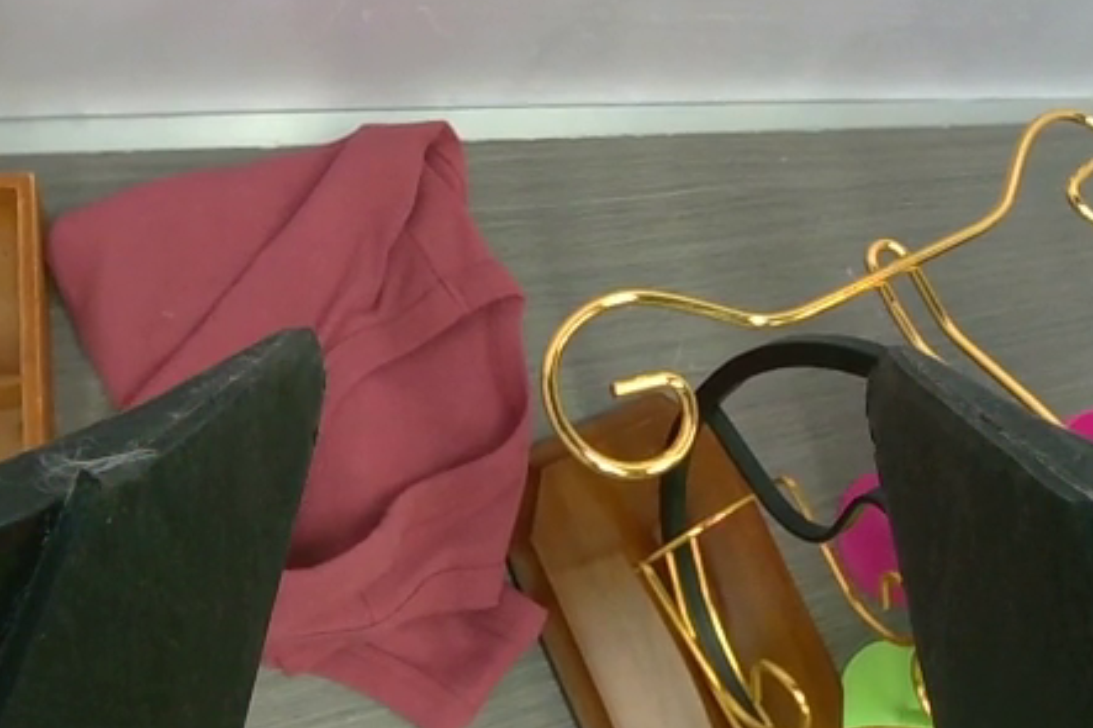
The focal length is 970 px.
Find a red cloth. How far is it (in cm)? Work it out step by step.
Pixel: (346, 238)
Edge pixels: (238, 165), (465, 723)
Apparent size = √((465 − 238)² + (723 − 165)²) = 602 px
True size ≈ 28.0 cm
Distance = focal length × true size / apparent size = 970 × 28.0 / 602 = 45.1 cm
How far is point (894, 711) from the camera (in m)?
0.510
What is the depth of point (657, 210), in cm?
58.2
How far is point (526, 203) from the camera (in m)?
0.550
